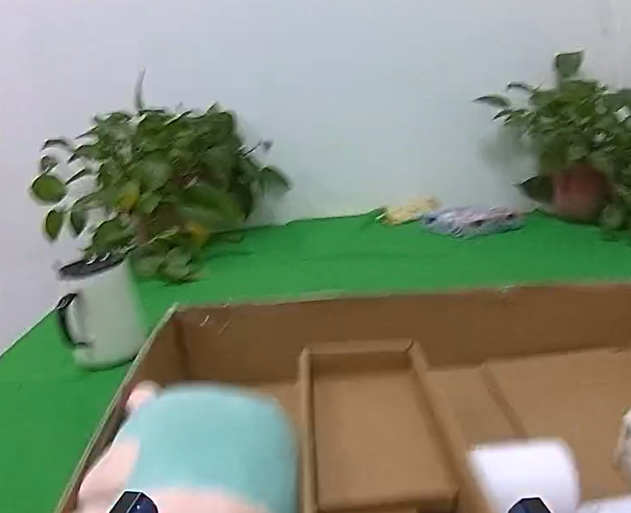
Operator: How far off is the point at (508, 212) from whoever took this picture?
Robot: 38.5 inches
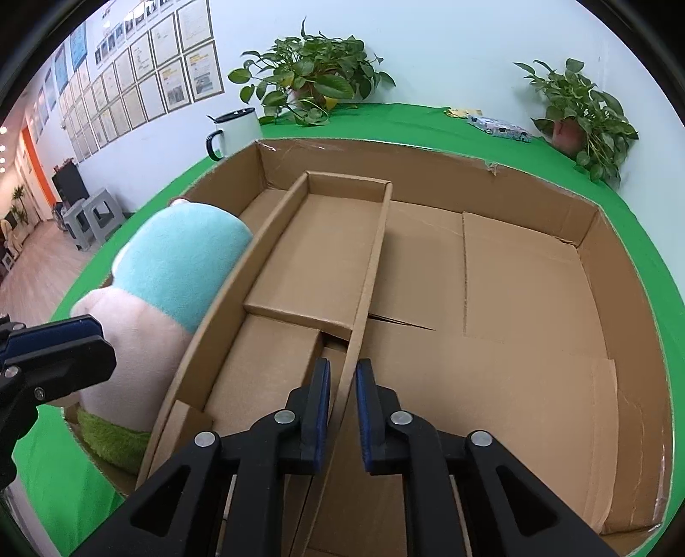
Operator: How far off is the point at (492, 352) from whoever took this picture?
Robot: 6.6 inches
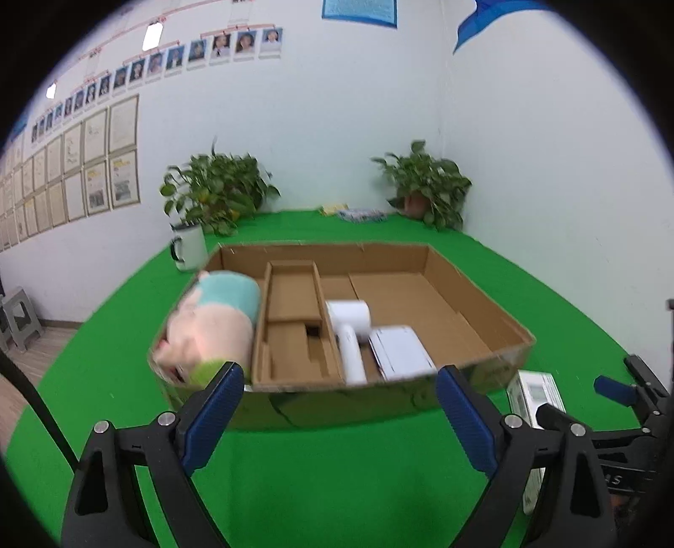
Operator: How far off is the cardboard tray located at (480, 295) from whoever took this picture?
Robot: 14.2 inches
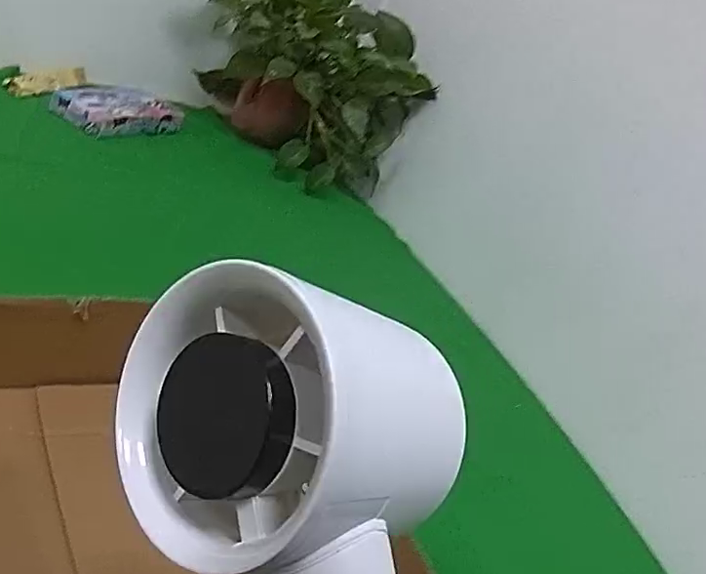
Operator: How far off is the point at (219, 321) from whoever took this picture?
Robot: 4.6 inches
